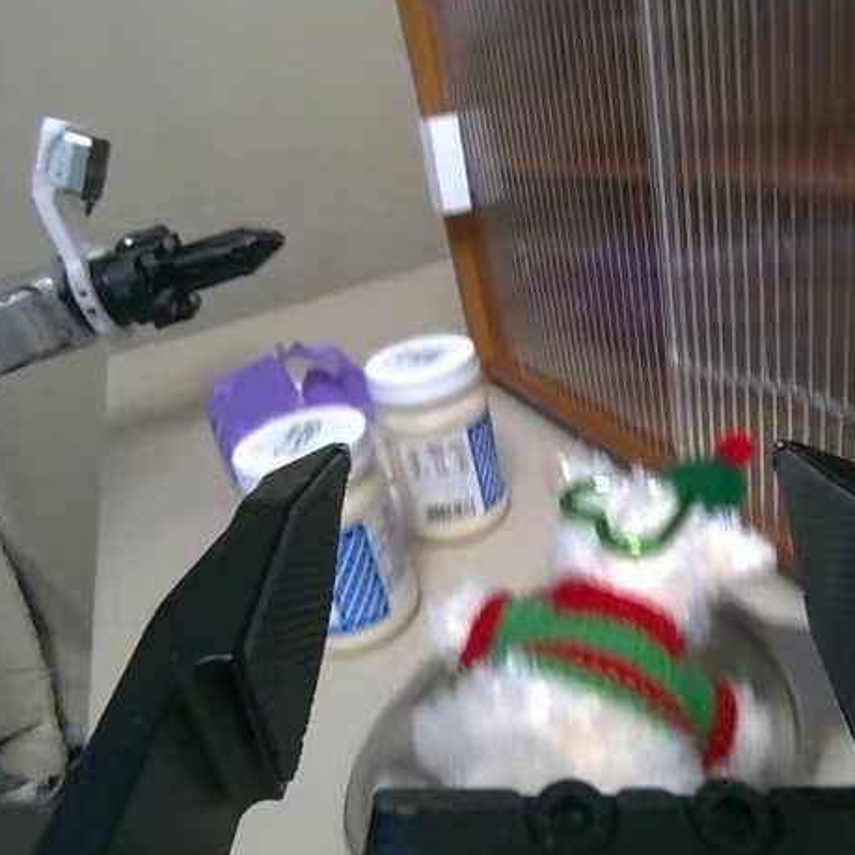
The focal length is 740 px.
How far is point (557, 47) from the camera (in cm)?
32.0
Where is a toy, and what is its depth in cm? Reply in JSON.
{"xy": [580, 686], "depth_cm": 20.2}
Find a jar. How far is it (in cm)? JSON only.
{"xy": [427, 384], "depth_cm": 33.8}
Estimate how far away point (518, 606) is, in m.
0.235
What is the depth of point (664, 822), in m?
0.060
